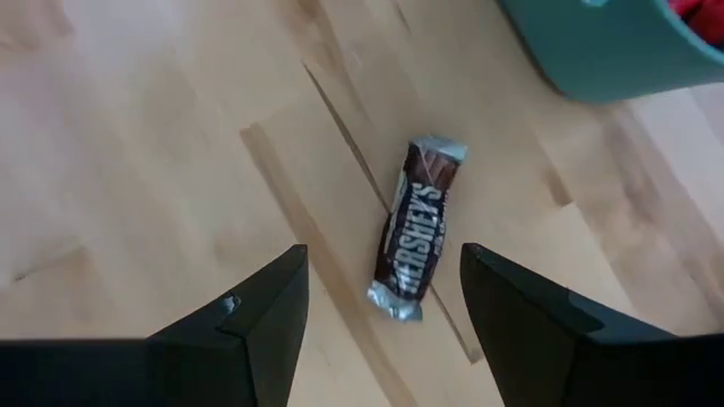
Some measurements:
Of the two sideways gaps around the teal basket located at (617,50), is the gap to the left border the smaller one?

no

I want a half-size crop that excludes the part of the teal basket located at (617,50). Which half do I discard, left or right?

right

